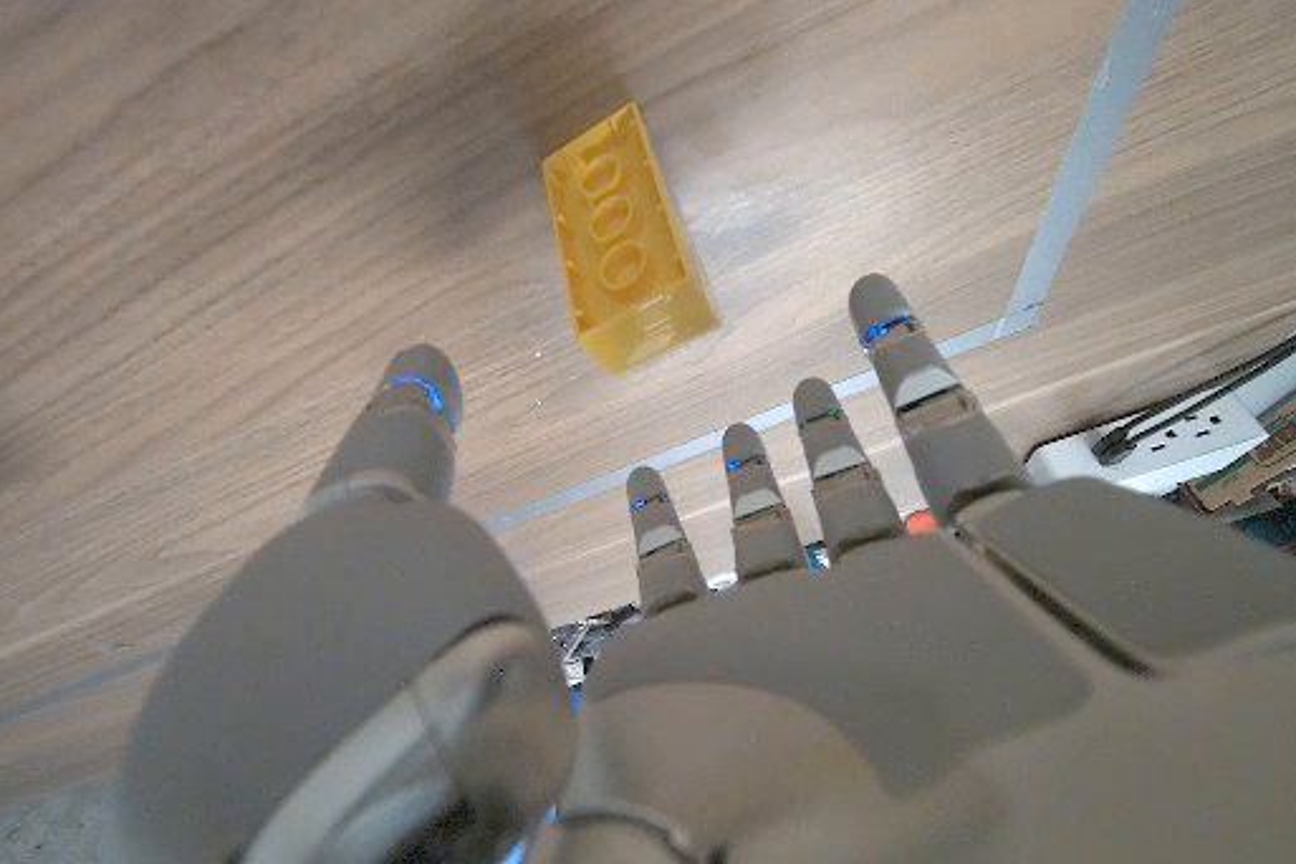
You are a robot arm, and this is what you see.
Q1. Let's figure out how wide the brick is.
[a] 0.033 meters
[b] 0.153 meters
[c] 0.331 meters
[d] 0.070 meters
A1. [a] 0.033 meters

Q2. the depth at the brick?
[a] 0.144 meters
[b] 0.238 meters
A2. [a] 0.144 meters

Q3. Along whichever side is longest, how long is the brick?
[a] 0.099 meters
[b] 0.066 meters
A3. [b] 0.066 meters

